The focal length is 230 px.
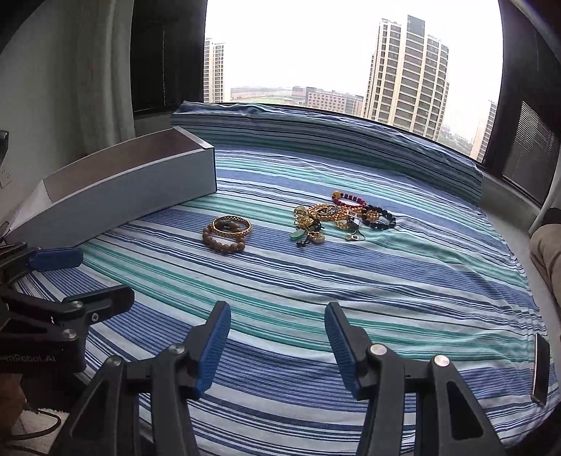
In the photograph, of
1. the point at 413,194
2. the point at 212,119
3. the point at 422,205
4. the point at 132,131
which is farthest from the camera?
the point at 132,131

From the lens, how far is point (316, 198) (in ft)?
1.478

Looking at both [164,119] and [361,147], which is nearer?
[361,147]

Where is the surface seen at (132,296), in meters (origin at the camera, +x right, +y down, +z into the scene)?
(-0.094, 0.041, 0.114)

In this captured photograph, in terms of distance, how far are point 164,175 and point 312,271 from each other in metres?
0.299

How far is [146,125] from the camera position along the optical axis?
0.762 metres

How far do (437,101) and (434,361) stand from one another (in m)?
1.034

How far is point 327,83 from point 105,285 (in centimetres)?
88.9

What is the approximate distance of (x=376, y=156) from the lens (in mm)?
630

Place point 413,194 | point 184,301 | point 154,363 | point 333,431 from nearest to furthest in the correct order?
point 154,363, point 333,431, point 184,301, point 413,194

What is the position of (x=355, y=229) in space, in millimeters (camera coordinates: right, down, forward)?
(130, 2, 375)

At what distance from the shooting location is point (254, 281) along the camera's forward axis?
0.273 meters

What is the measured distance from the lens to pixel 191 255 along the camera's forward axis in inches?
11.81

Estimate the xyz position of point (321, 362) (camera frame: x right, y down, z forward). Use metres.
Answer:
(0.041, 0.133, 0.191)

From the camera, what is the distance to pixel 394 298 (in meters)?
0.262

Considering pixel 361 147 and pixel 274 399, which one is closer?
pixel 274 399

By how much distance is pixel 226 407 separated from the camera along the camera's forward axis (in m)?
0.149

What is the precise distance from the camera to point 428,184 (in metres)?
0.604

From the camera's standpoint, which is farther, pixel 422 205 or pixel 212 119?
pixel 212 119

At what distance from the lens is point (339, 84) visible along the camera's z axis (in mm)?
699

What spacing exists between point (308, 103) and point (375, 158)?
1.128ft

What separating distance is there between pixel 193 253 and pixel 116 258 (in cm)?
13.4

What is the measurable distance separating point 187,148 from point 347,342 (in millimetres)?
532
